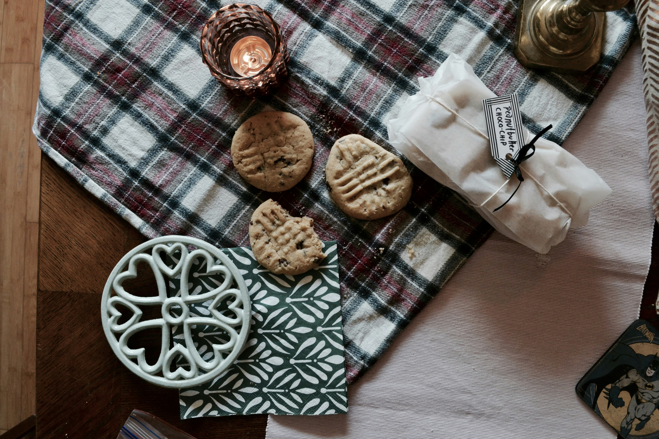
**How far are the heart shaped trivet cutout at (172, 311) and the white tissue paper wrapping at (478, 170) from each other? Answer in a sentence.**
The distance is about 29 centimeters.

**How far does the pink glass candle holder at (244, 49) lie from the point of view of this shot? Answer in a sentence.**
The camera is 46 centimeters from the pink glass candle holder at (244, 49).

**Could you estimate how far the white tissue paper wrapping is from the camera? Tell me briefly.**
Close to 44 centimeters.

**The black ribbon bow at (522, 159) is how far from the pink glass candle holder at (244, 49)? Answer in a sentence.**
The distance is about 25 centimeters.

